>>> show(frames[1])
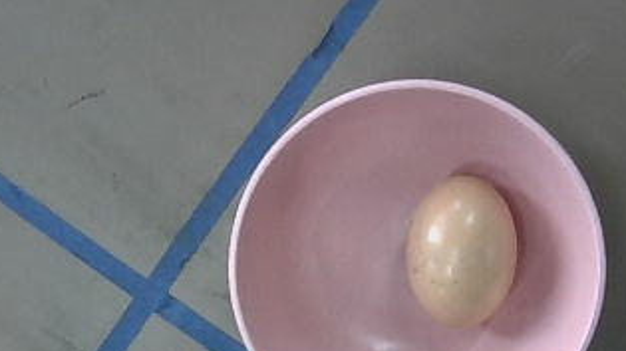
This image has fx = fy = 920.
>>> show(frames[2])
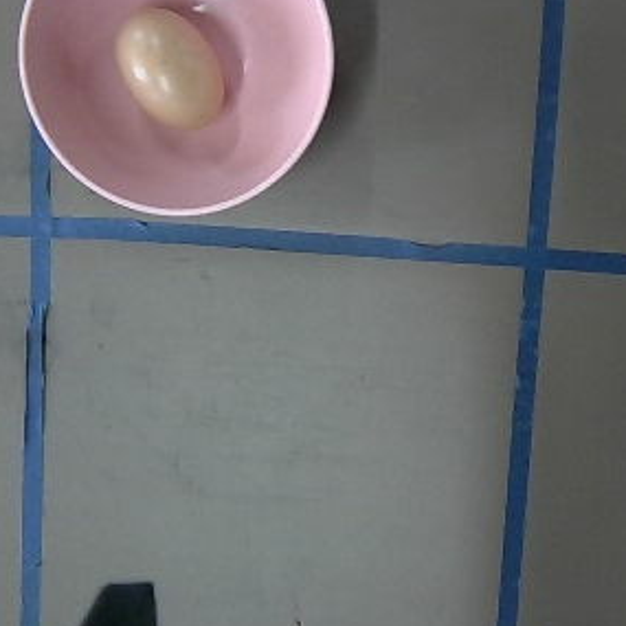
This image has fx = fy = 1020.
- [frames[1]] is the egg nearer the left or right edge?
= right
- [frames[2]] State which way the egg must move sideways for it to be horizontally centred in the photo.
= right
